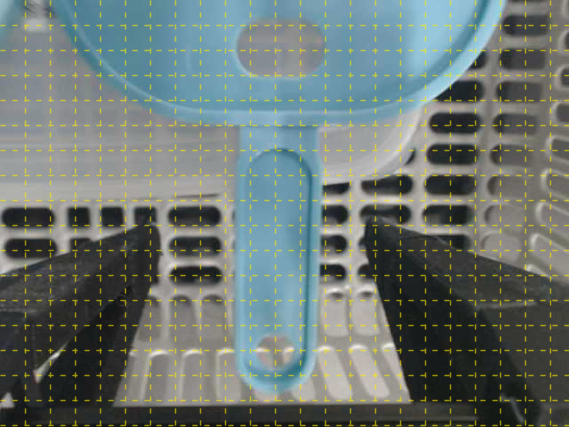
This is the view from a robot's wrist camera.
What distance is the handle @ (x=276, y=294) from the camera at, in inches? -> 6.5
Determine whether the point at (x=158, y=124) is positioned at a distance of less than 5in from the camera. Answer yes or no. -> no
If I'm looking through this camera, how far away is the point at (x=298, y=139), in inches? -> 6.0
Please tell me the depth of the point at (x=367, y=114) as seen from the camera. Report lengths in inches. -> 6.0
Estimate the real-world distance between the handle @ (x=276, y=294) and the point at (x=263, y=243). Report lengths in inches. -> 0.6
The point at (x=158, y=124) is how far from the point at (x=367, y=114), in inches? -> 2.4
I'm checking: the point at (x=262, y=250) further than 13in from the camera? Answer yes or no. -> no
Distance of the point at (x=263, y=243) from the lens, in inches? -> 6.3
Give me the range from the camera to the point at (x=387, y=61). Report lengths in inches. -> 6.0
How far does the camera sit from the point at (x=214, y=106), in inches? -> 6.0
